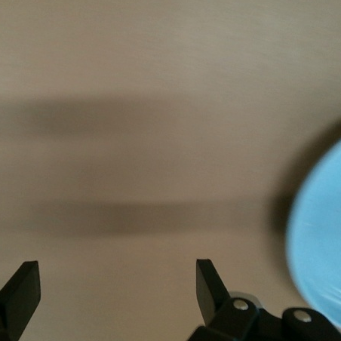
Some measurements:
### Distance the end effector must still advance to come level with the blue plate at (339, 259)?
0.073m

